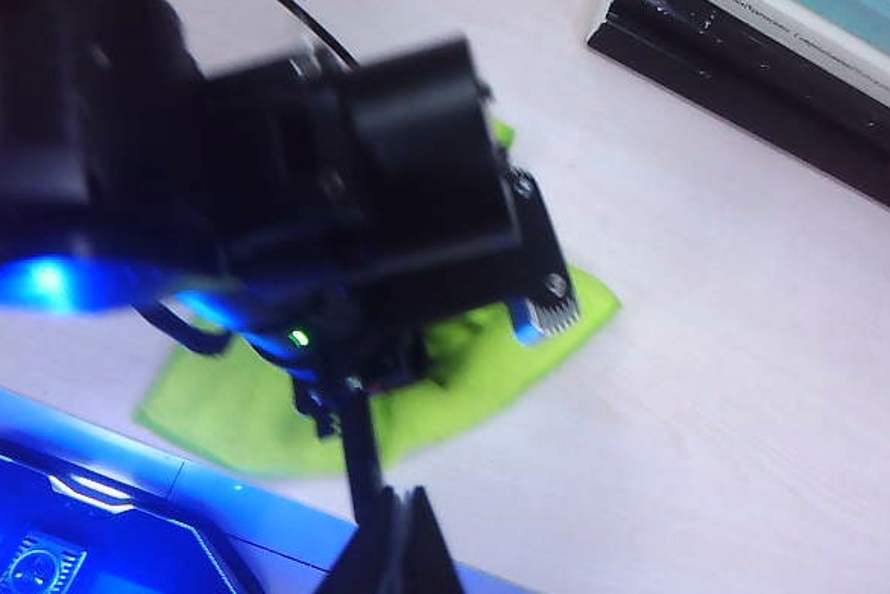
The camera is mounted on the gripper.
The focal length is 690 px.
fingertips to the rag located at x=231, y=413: 0.279 m.
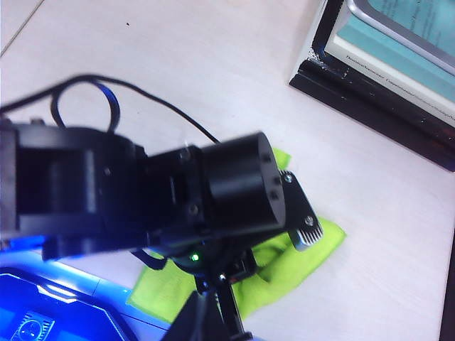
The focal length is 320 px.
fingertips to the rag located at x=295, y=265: 0.271 m.
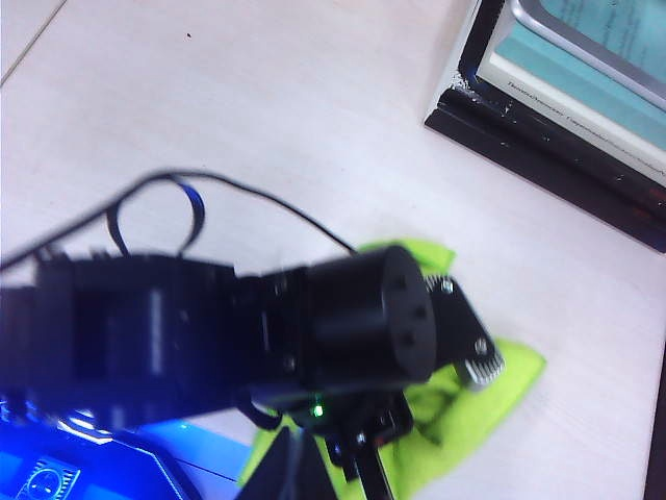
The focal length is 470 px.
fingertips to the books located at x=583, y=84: 0.417 m.
